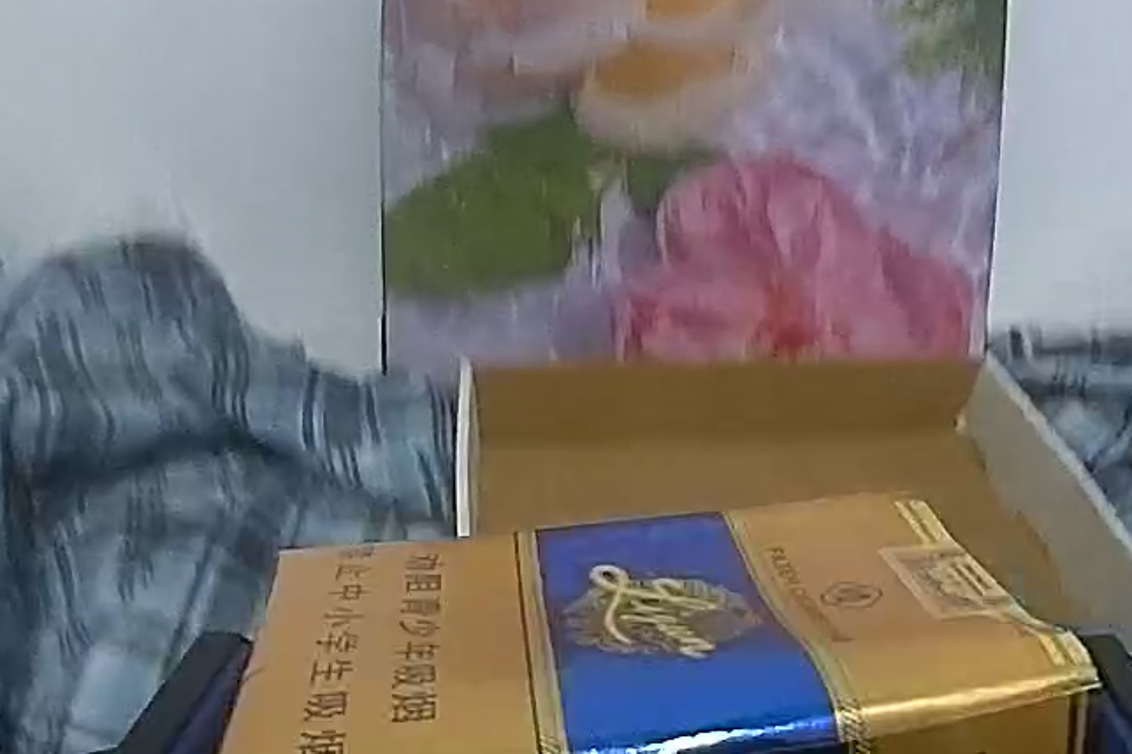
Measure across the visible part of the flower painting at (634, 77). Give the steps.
Real size ≈ 29.3 cm
Edge pixels: (385, 71), (1001, 86)
Size in the image = sqrt((1001 - 385)^2 + (86 - 71)^2) = 616 px
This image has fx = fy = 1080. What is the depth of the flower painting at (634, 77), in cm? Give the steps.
Distance from the camera = focal length * real size / size in the image = 1080 * 29.3 / 616 = 51.4 cm
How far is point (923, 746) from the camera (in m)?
0.093
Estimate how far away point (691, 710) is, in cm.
9.3
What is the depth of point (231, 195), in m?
0.525
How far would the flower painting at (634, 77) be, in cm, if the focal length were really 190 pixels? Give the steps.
Distance from the camera = focal length * real size / size in the image = 190 * 29.3 / 616 = 9.0 cm
